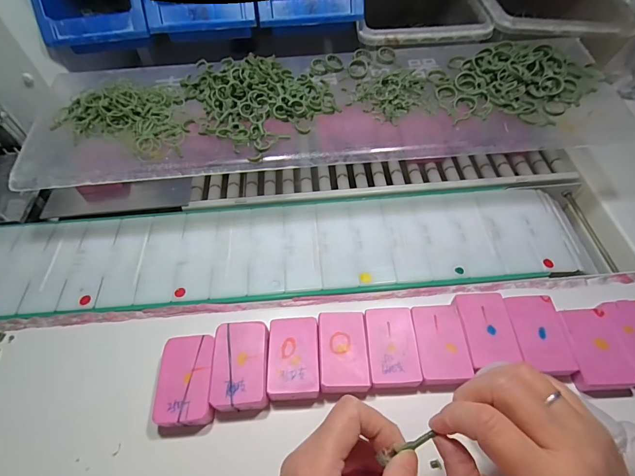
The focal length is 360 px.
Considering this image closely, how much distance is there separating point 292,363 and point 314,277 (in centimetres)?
9.3

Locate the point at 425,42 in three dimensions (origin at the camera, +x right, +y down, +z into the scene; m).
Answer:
(0.131, -0.235, 0.430)

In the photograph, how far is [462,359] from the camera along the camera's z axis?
0.31 metres

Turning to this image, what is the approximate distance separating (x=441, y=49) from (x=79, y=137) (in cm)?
41.7

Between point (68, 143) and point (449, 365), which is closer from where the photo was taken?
point (449, 365)

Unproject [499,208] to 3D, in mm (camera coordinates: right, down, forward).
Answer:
(211, -34, 413)

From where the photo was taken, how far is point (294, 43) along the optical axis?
667 mm

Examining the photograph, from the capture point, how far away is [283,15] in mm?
422

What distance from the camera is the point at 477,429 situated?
0.18 meters

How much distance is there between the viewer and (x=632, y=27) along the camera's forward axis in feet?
1.46

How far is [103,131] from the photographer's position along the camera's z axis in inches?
14.63

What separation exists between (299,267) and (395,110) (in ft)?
0.61

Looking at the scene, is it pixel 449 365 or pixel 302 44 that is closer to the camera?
pixel 449 365

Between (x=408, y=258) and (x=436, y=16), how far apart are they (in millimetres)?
440

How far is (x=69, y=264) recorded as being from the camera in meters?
0.40

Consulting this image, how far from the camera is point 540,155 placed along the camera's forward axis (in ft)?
1.56

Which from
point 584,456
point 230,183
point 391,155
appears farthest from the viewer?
point 230,183

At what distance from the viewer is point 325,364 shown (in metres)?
0.31

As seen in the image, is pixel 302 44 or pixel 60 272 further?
pixel 302 44

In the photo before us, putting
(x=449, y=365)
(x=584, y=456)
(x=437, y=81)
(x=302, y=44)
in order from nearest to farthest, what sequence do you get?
(x=584, y=456) < (x=449, y=365) < (x=437, y=81) < (x=302, y=44)

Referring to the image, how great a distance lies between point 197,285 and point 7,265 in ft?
0.71

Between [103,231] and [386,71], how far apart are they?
0.37m

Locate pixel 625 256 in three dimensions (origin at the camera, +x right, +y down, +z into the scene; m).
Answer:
(0.349, 0.021, 0.400)
